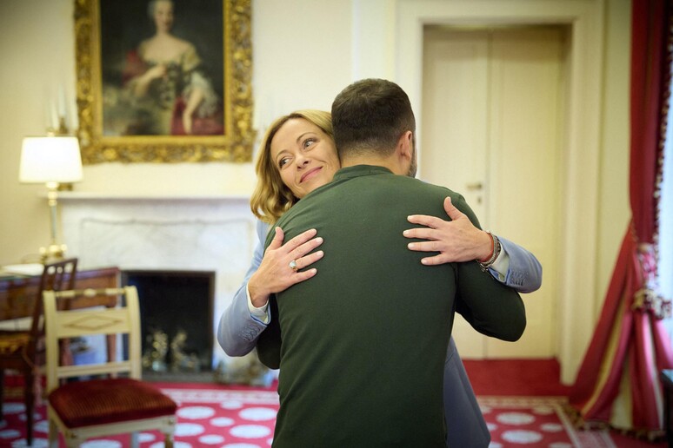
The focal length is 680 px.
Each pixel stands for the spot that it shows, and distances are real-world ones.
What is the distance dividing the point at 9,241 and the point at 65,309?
1.49m

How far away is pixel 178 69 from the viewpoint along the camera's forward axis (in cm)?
499

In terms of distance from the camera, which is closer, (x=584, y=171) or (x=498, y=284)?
(x=498, y=284)

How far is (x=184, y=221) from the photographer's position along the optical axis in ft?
16.5

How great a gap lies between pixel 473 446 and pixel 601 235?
339 centimetres

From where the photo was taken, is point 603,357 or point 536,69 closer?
point 603,357

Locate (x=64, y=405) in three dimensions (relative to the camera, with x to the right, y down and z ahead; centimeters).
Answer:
(-112, 75, 279)

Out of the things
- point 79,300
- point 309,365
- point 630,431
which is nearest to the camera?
point 309,365

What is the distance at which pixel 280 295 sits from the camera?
4.67ft

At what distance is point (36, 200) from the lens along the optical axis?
511cm

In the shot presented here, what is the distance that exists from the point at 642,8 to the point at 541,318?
2.54 m

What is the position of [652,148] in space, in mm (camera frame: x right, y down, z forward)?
(1721, -409, 3701)

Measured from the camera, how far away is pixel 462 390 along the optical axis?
64.9 inches

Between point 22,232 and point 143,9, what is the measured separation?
1.90 m

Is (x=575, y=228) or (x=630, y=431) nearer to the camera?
(x=630, y=431)

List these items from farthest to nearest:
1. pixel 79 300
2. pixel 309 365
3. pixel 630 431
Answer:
pixel 79 300, pixel 630 431, pixel 309 365

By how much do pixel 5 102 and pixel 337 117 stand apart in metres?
4.46

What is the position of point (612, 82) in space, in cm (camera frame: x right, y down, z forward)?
(186, -95, 457)

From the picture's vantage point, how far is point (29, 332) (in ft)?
12.5

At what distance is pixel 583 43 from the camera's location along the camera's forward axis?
15.3 feet

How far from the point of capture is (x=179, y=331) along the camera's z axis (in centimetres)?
516

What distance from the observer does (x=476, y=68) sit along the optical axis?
5266 millimetres

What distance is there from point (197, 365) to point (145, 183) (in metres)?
1.41
